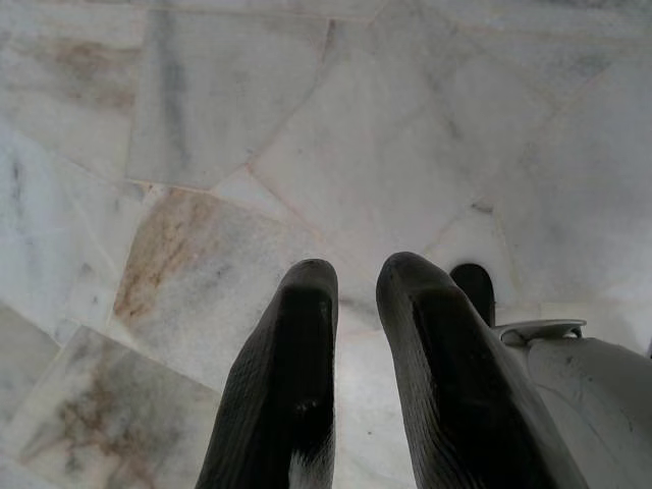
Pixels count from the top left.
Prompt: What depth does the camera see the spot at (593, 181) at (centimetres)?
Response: ~62.6 centimetres

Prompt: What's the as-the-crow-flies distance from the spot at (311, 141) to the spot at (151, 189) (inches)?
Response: ~12.6 inches

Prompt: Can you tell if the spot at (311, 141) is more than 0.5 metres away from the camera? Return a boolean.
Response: true

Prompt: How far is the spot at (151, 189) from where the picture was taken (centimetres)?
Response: ~77.9 centimetres

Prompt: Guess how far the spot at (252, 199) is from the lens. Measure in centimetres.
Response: ~73.3 centimetres

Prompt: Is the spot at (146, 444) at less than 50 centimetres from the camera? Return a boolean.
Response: false

